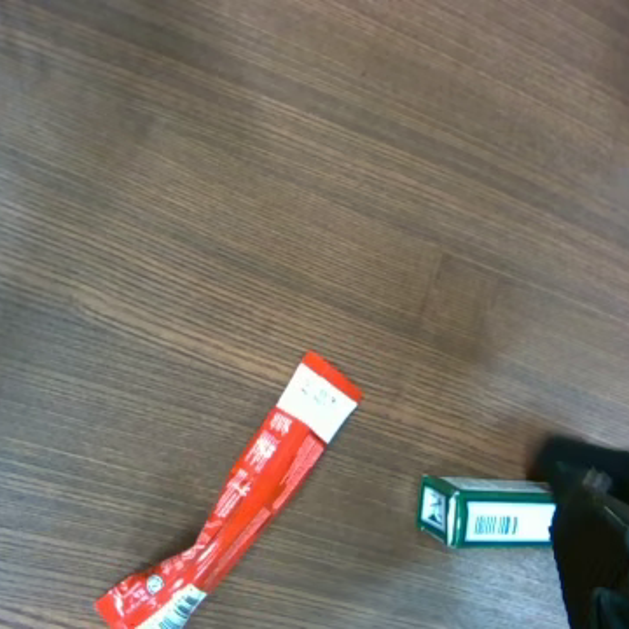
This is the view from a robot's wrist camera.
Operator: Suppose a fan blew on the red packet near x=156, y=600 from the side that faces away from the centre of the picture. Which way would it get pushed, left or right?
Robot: right
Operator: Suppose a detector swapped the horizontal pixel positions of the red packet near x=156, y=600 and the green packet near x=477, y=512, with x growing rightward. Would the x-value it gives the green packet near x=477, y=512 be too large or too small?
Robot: too small
